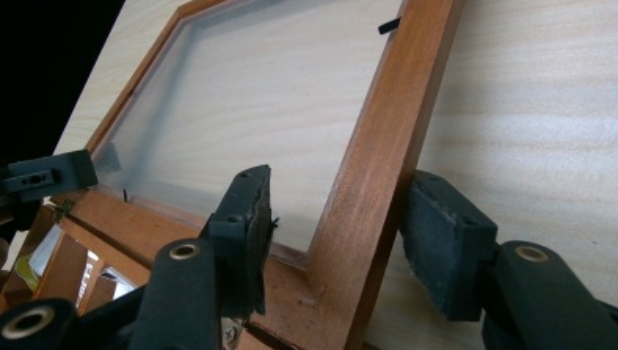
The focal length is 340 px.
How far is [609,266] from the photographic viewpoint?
0.091 meters

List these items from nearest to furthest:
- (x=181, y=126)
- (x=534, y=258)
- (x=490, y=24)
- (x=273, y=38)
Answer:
(x=534, y=258)
(x=490, y=24)
(x=273, y=38)
(x=181, y=126)

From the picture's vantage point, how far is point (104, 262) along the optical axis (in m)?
0.150

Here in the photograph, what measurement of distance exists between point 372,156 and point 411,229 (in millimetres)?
21

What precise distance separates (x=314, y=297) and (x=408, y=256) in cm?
2.6

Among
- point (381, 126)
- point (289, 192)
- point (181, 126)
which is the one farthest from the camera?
point (181, 126)

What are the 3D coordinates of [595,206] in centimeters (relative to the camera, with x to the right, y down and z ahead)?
(8.1, 0.9, 9.7)

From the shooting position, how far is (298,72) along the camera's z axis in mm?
194

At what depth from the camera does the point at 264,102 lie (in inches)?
8.04

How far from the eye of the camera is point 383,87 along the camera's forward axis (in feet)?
0.357

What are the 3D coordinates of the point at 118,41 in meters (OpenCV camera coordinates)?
(-0.250, -0.175, 0.440)

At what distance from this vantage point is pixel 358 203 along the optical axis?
9.1 centimetres

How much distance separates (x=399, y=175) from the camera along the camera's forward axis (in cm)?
7.8

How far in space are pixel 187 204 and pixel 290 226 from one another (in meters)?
0.090

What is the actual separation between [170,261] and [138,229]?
104mm

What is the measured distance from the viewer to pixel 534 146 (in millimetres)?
111

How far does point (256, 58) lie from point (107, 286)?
157 mm

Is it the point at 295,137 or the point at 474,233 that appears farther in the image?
the point at 295,137

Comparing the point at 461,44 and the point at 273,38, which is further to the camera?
the point at 273,38

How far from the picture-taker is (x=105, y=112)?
0.376 metres

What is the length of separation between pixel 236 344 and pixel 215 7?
281mm

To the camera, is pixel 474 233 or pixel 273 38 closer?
pixel 474 233

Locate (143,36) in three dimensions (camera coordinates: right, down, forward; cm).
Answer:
(-18.9, -15.8, 38.5)
